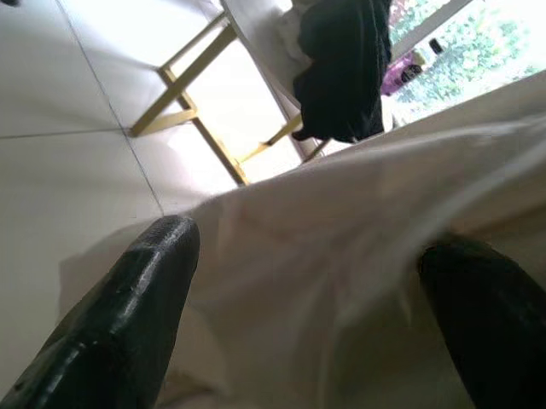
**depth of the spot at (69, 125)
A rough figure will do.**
Roughly 79 cm.

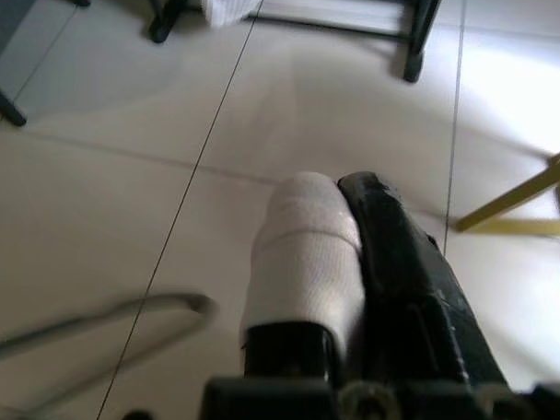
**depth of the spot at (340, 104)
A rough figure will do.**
Roughly 89 cm.

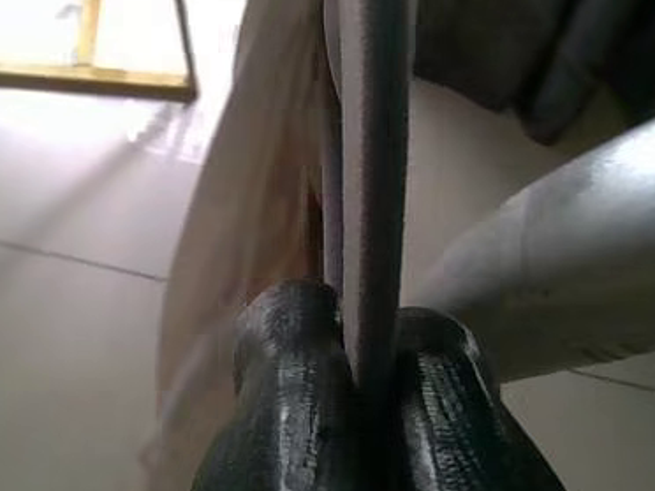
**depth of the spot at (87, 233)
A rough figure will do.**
Roughly 92 cm.

